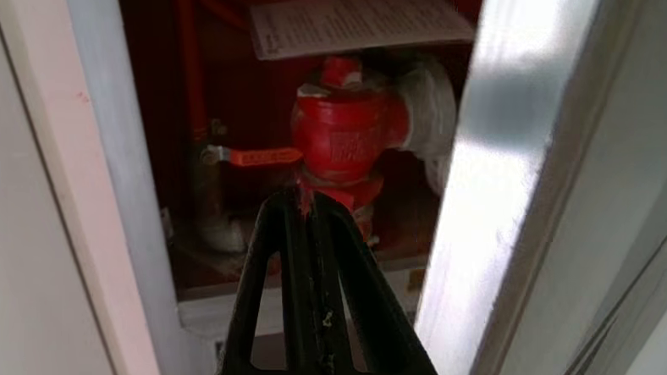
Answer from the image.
Looking at the inspection card @ (361, 22) and the surface at (147, 366), the one further back is the surface at (147, 366).
From where the picture was taken, the valve @ (340, 134) is about 58.3 centimeters away.
The extra depth of the surface at (320, 87) over the surface at (129, 115) is 13.7 centimeters.
Of the pair the surface at (257, 124) and the surface at (251, 154), the one farther out is the surface at (257, 124).
The surface at (165, 18) is at a depth of 55.3 centimeters.
In camera coordinates, the surface at (2, 27) has a depth of 58.7 centimeters.
